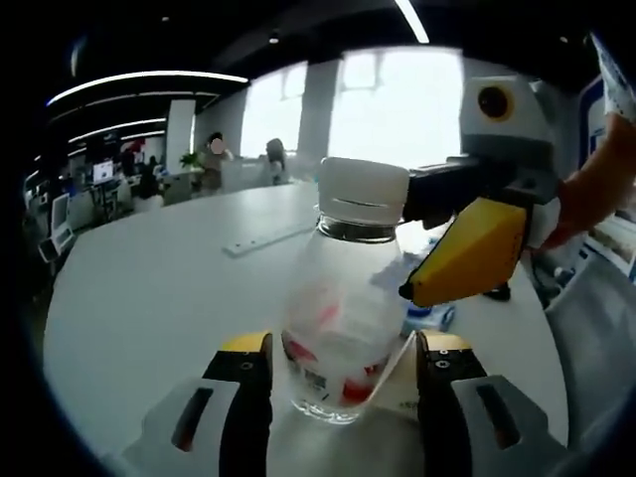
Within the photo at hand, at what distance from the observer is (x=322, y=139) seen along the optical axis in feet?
9.090

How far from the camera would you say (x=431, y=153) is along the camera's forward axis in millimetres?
2096

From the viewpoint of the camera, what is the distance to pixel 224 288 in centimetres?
26.0

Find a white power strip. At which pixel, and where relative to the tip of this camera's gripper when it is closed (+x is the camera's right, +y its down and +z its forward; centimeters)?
(266,238), offset (-15.3, -6.2, 31.0)

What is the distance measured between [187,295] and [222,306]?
0.205 feet

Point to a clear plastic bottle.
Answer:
[343,328]

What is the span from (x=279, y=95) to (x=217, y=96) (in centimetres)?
244.8

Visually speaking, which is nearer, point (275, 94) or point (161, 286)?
point (161, 286)

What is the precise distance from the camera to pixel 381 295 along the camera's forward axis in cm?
7.3

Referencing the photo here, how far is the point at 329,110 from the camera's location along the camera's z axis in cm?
257.1

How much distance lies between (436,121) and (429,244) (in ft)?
7.226

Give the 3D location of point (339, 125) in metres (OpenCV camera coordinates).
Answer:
(0.002, -1.655, 2.609)

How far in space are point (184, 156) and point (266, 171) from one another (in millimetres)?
2140

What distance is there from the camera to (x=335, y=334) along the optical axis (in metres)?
0.072

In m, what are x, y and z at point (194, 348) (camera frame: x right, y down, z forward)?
(-0.150, 0.107, 0.160)

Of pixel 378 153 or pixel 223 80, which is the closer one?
pixel 378 153

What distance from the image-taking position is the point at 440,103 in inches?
72.25

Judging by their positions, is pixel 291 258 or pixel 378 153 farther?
pixel 378 153

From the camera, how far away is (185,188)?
7.104 feet
